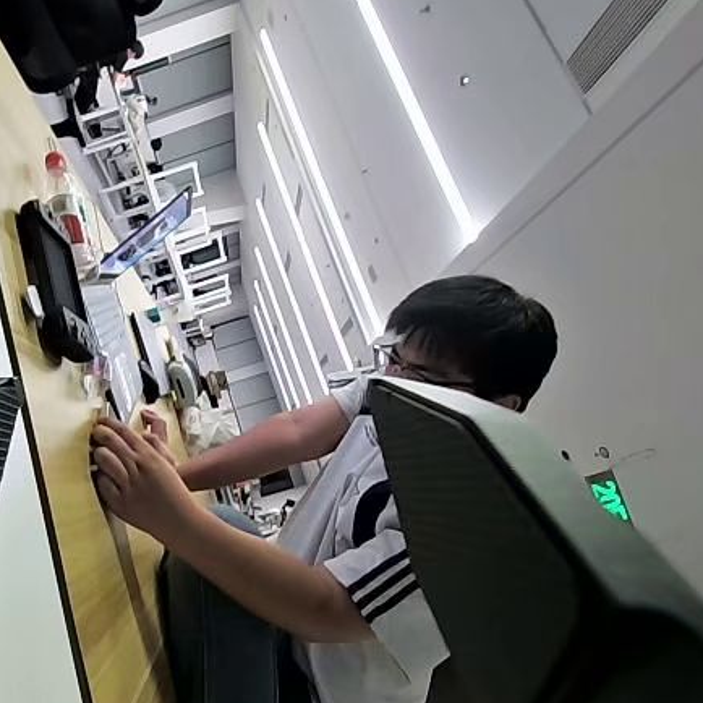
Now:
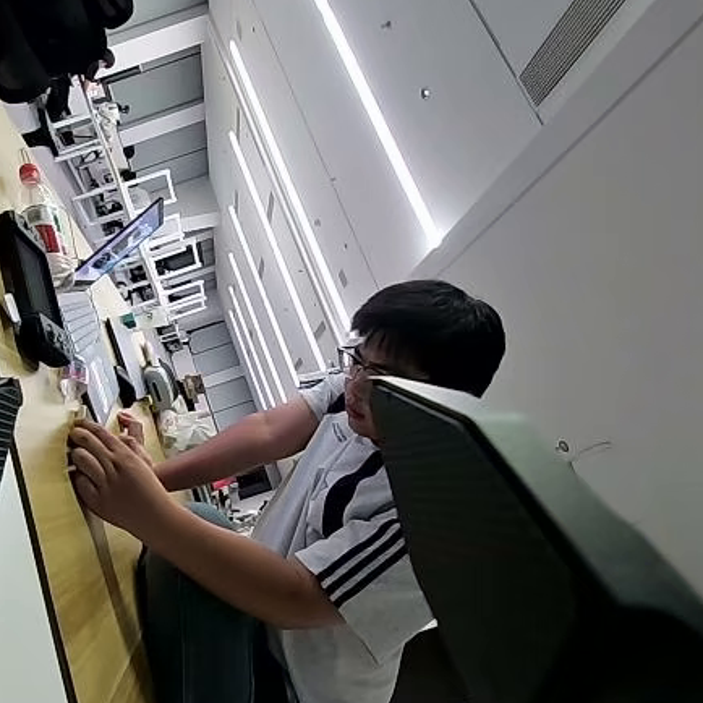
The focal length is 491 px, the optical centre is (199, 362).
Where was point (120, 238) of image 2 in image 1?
[146, 231]
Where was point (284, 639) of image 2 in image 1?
[311, 651]
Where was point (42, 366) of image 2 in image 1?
[65, 362]
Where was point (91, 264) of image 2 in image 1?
[116, 257]
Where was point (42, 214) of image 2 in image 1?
[68, 204]
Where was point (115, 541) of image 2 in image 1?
[137, 544]
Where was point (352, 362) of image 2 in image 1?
[388, 361]
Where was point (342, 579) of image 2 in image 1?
[375, 592]
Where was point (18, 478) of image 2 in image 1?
[38, 479]
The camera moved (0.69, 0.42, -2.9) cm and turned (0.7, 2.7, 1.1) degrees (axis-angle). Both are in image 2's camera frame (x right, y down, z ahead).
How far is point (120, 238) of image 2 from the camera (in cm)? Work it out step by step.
Same point in image 1: (146, 231)
Lens distortion: small
Without the rotation = (146, 231) rotated by (-0.7, -2.7, -1.1) degrees = (120, 238)
Shift in x = 120 - 120 = 0 px, too small to triangulate
Estimated depth: about 83.8 cm
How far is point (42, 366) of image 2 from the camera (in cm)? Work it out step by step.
Same point in image 1: (65, 362)
Lens distortion: small
Without the rotation = (65, 362) rotated by (-0.7, -2.7, -1.1) degrees = (40, 371)
Shift in y = 371 - 366 = 5 px, too small to triangulate
Estimated depth: about 62.5 cm
